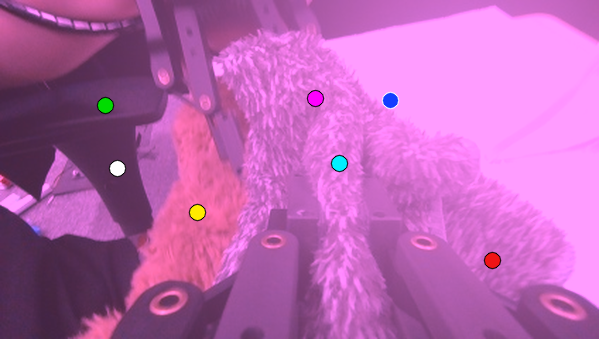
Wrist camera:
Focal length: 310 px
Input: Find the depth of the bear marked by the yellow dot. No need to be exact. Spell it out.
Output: fifteen centimetres
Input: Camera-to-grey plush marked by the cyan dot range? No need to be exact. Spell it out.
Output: eight centimetres
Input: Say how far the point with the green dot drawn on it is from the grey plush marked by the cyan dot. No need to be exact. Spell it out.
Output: thirty-eight centimetres
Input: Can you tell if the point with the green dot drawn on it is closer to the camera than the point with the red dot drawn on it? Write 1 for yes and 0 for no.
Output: 0
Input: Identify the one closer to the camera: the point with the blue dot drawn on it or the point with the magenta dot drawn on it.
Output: the point with the magenta dot drawn on it
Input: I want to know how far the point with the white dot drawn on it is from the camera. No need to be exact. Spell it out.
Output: forty-four centimetres
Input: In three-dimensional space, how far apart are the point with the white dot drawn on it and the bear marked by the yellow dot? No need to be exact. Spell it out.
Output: thirty-six centimetres
